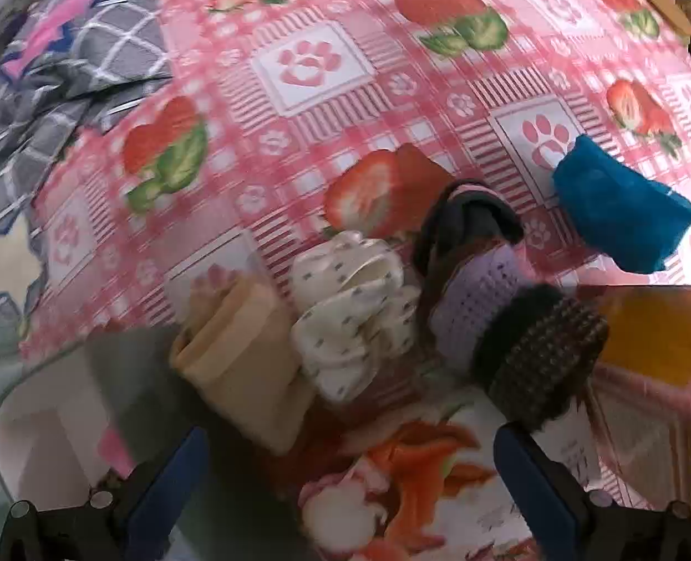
please estimate depth for the point located at (414, 494)
=> The distance from the camera to the point located at (414, 494) is 118 millimeters.
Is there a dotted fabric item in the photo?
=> Yes, there is.
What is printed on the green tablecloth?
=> The tablecloth is pink and white, with strawberries and paw prints.
Depth reading at point (419, 238)?
=> The estimated depth of point (419, 238) from the camera is 183 millimeters.
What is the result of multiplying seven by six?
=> Seven multiplied by six equals forty-two.
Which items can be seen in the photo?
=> A beige folded item, a dotted white fabric item, a striped knitted bundle, a blue item, a patterned tablecloth and gripper fingers.
Now find how far the point located at (619, 211) is from the point located at (242, 361).
=> The distance separating the point located at (242, 361) and the point located at (619, 211) is roughly 193 millimeters.
